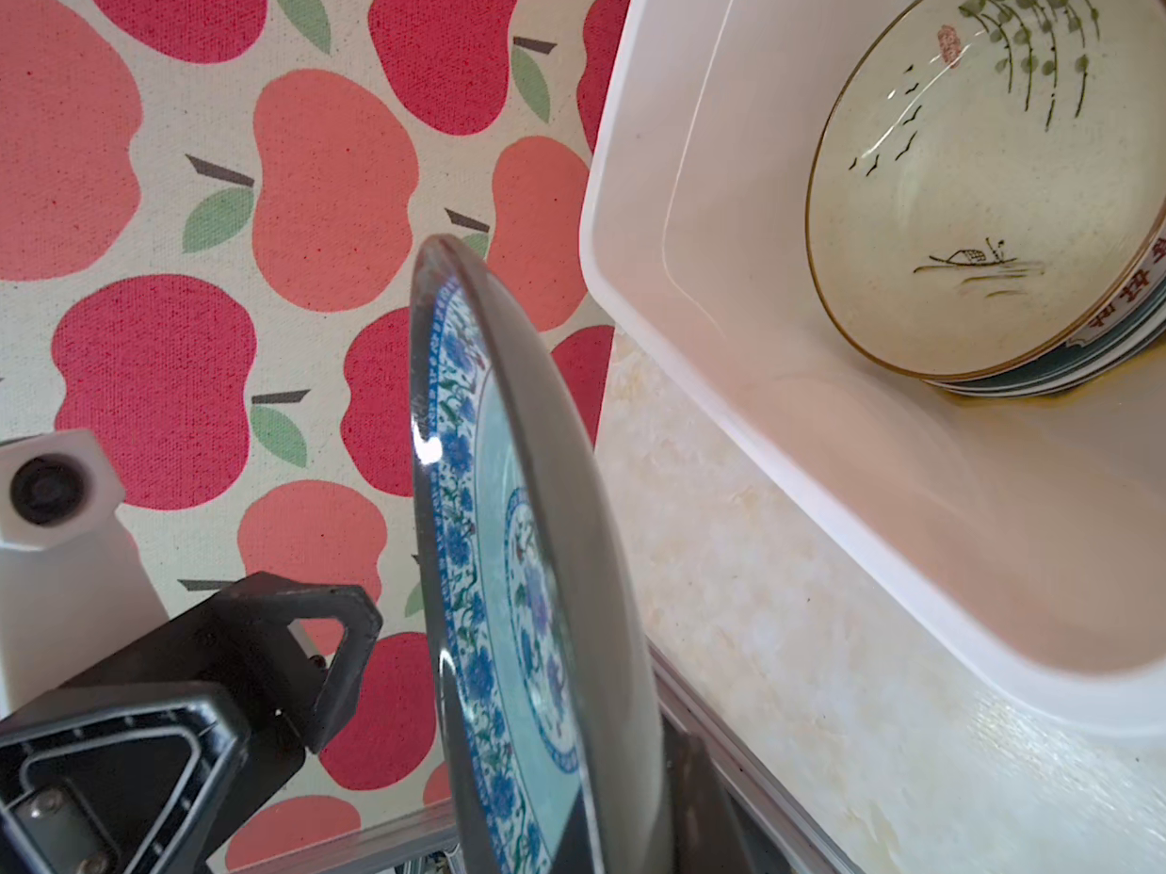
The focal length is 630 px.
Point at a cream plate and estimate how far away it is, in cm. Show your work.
Pixel: (1010, 127)
Edge pixels: (865, 57), (1136, 259)
Apparent size = √((1136 - 865)² + (259 - 57)²) = 338 px
Actual size ≈ 16.6 cm
Depth = focal length · actual size / apparent size = 630 · 16.6 / 338 = 30.9 cm
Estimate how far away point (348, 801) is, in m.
0.714
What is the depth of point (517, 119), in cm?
63.0
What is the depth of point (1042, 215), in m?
0.288
